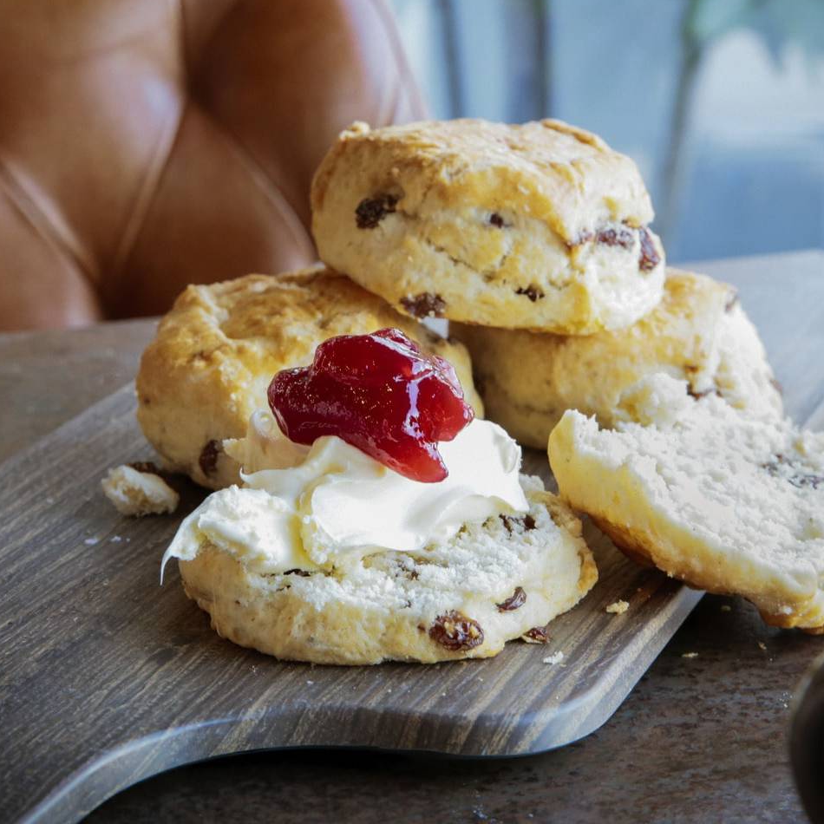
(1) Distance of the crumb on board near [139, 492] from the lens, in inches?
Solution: 15.7 inches.
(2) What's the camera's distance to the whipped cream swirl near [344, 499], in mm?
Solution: 350 millimetres.
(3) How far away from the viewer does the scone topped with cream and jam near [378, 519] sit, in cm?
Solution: 35.1 centimetres.
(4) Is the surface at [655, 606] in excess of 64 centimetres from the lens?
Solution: No.
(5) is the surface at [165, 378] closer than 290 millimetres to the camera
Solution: No.
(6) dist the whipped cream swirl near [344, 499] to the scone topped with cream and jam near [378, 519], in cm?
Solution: 0.7 centimetres.
